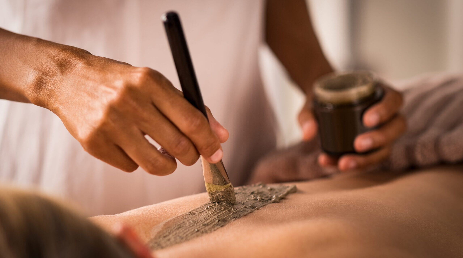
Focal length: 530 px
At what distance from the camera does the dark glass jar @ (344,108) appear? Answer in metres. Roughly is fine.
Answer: The depth is 0.57m.
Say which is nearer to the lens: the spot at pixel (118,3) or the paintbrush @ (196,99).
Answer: The paintbrush @ (196,99) is the nearer one.
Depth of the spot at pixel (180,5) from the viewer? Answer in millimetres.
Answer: Maybe 730mm.
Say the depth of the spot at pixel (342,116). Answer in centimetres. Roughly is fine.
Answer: Depth: 58cm.
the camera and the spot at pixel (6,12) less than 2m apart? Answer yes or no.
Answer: yes
